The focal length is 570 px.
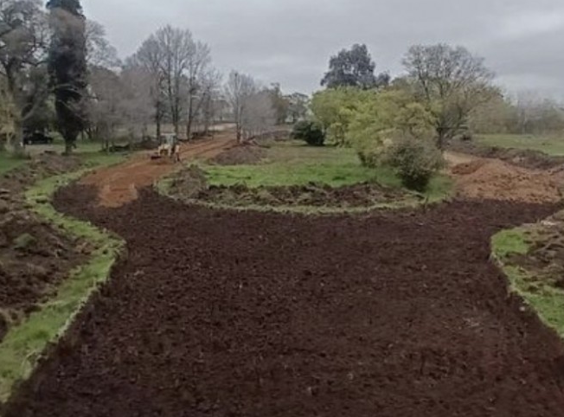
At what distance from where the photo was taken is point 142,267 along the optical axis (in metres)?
13.9

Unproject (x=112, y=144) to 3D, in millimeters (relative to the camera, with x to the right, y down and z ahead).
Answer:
(-13848, -5285, 46451)

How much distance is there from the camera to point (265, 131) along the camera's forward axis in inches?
2837

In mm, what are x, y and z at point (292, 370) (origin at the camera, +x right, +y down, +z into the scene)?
(164, 2469, 8972)

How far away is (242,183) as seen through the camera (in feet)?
79.4

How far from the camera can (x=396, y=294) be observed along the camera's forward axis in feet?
40.1

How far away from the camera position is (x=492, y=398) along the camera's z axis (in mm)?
8203

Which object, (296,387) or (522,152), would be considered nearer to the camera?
(296,387)

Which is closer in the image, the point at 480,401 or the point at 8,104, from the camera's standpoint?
the point at 480,401

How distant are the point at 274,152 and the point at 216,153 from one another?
5.02 m

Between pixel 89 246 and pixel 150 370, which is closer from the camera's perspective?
pixel 150 370

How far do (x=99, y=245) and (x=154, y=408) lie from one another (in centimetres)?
817

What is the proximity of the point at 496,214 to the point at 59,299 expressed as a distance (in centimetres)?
1478

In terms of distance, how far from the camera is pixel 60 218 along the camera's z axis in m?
18.4

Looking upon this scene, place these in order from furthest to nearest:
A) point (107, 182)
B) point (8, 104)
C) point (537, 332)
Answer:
point (8, 104) → point (107, 182) → point (537, 332)

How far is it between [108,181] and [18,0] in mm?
14619

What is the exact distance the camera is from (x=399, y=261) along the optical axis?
571 inches

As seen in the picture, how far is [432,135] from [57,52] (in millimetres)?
25194

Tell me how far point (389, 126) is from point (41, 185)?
16266mm

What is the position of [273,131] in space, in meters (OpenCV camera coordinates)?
(-1.13, -10.68, 77.34)

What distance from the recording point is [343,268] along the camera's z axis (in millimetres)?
13956

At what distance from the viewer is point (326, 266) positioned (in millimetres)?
14146

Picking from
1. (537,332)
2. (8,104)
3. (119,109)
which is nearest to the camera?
(537,332)
